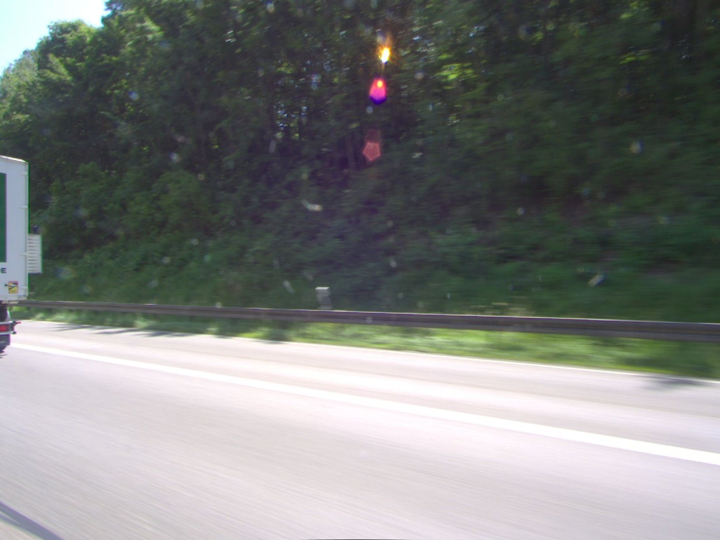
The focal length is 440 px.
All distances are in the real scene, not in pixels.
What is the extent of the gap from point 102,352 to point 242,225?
15.0 meters

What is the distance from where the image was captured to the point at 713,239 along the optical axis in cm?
1127

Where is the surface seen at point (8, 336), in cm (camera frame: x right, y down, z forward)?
(-710, 129, 881)

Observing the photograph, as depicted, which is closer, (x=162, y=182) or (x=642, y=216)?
(x=642, y=216)

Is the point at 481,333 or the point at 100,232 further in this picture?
the point at 100,232

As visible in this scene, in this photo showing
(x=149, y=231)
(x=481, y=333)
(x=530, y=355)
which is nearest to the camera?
(x=530, y=355)

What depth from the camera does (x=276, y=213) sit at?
2257cm

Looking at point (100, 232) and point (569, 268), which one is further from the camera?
point (100, 232)

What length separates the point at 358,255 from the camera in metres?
16.9

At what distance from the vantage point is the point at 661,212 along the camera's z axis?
1384cm

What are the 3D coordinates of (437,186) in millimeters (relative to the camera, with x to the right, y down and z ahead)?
(3242, -3372, 18633)

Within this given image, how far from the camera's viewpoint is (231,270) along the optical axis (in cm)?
1975

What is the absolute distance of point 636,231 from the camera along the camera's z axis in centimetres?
1256

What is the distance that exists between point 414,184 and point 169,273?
41.0 feet

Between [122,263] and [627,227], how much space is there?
24.6 metres

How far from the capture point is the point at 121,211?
29.9 m

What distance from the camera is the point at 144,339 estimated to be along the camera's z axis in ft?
39.5

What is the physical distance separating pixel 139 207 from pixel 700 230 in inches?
1077

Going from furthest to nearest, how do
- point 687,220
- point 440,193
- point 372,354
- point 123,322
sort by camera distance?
1. point 440,193
2. point 123,322
3. point 687,220
4. point 372,354

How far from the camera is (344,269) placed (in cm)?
1664

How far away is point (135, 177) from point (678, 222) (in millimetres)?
29664

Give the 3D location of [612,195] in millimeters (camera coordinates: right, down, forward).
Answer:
(9049, -2581, 15999)

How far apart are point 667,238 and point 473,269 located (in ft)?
16.6
